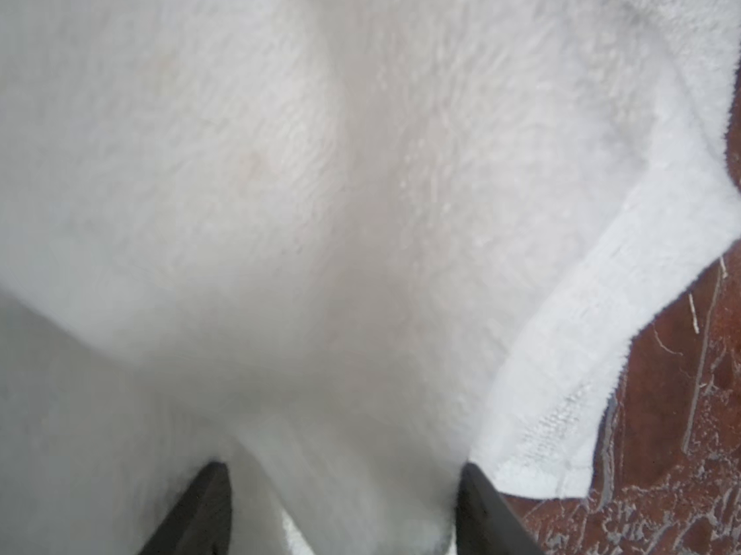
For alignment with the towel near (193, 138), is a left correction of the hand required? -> yes
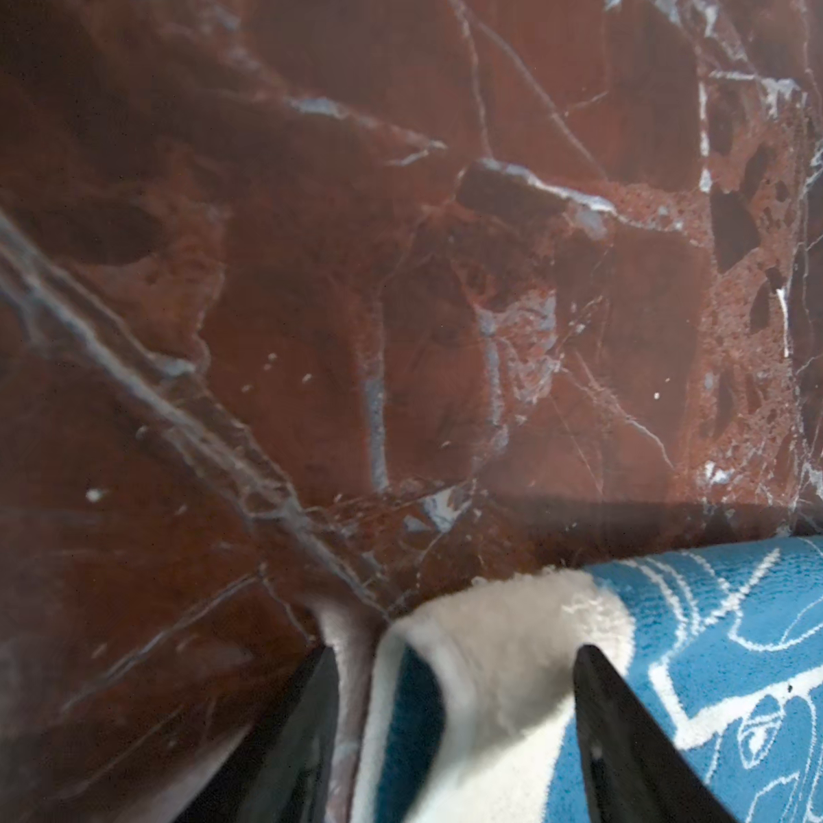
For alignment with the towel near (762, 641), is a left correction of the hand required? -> no
